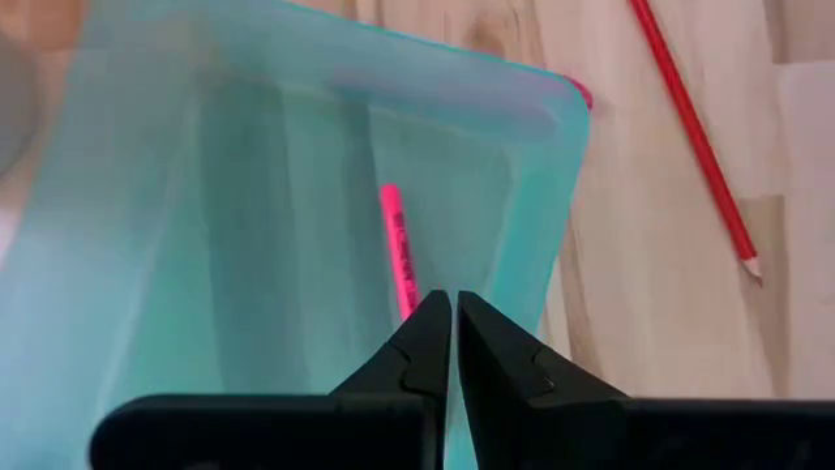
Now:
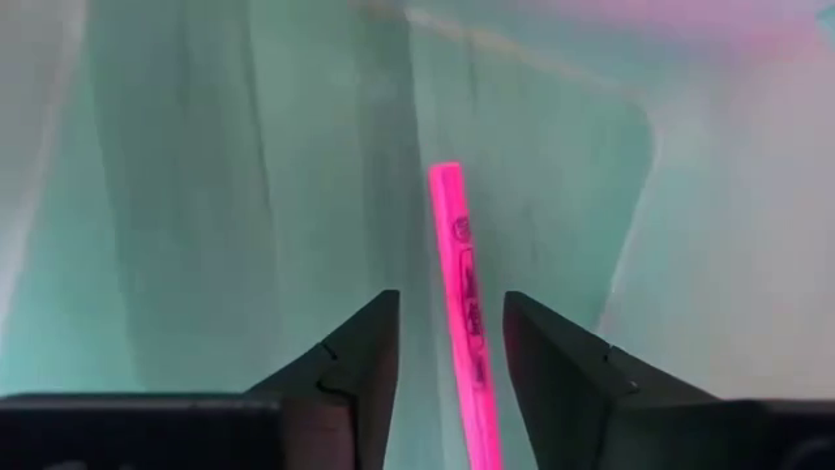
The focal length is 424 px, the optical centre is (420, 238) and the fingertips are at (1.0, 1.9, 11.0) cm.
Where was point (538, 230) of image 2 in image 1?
[443, 228]
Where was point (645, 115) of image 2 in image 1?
[507, 159]
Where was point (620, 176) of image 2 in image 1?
[493, 196]
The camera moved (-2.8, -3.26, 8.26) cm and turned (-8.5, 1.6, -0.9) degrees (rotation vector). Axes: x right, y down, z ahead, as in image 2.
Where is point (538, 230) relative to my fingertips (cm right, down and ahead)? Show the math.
Same point in image 1: (443, 228)
Lens distortion: small
Corrected for the turn = (443, 228) rotated by (8.5, -1.6, 0.9) degrees = (432, 165)
Parallax in x = 432 - 538 = -106 px
Pixels from centre = 432 - 420 = 12 px
Depth = (focal length × move right - pixels from centre × move ahead) / parallax = (424 × (-2.8) - 12 × 8.26) / (-106) = (-1187.2 - 99.12) / (-106) = -1286.32 / (-106) = 12.1 cm
Right of the camera = (x - centre x) × depth / focal length = (538 - 420) × 12.1 / 424 = 3.4 cm
Down from the camera = (y - centre y) × depth / focal length = (230 - 238) × 12.1 / 424 = -0.2 cm
Offset = (right, down, depth) - fingertips = (3.4, -0.2, 12.1) - (1.0, 1.9, 11.0) = (2.4, -2.1, 1.1) cm
Would the fingertips close on that exact spot? no
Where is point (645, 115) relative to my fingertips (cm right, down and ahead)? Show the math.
Same point in image 1: (507, 159)
Lens distortion: small
Corrected for the turn = (507, 159) rotated by (8.5, -1.6, 0.9) degrees = (500, 94)
Parallax in x = 500 - 645 = -145 px
Pixels from centre = 500 - 420 = 80 px
Depth = (focal length × move right - pixels from centre × move ahead) / parallax = (424 × (-2.8) - 80 × 8.26) / (-145) = (-1187.2 - 660.8) / (-145) = -1848 / (-145) = 12.7 cm
Right of the camera = (x - centre x) × depth / focal length = (645 - 420) × 12.7 / 424 = 6.7 cm
Down from the camera = (y - centre y) × depth / focal length = (115 - 238) × 12.7 / 424 = -3.7 cm
Offset = (right, down, depth) - fingertips = (6.7, -3.7, 12.7) - (1.0, 1.9, 11.0) = (5.7, -5.6, 1.7) cm
Would the fingertips close on that exact spot? no
